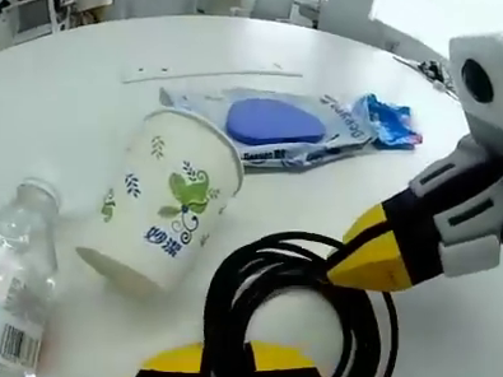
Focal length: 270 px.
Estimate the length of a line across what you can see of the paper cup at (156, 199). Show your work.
True size ≈ 5.3 cm
Endpoints: (115, 173), (210, 233)
Size in pixels = √((210 − 115)² + (233 − 173)²) = 112 px
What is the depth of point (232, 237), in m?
0.17
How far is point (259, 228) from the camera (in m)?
0.18
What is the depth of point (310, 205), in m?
0.20
